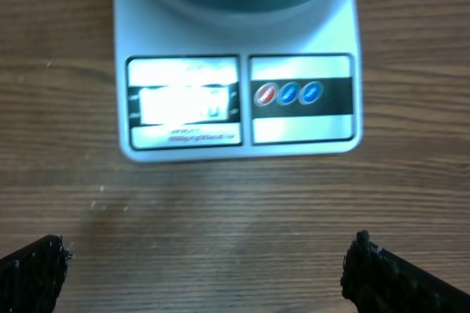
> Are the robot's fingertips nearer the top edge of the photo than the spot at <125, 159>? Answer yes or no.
No.
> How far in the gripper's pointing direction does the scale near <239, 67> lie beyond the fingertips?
It's 4.5 in.
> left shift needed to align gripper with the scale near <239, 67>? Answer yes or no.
no
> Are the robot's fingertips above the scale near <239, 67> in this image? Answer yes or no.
No.
